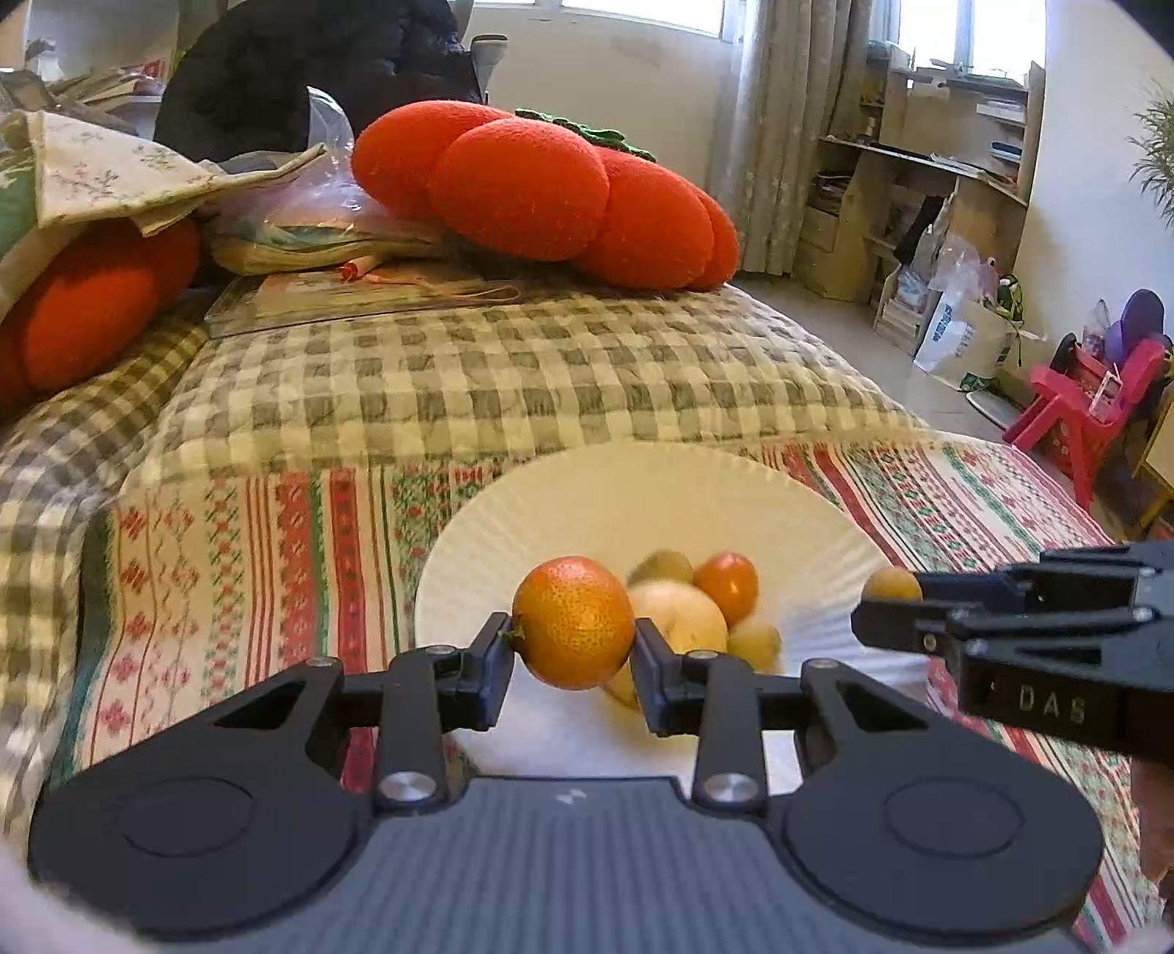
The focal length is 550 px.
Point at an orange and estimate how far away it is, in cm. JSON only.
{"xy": [572, 610], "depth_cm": 13.3}
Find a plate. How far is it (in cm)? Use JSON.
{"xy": [613, 505], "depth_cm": 27.0}
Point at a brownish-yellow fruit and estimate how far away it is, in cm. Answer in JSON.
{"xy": [890, 581], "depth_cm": 17.3}
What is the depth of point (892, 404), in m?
0.398
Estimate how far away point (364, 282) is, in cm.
39.3
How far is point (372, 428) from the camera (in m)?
0.276
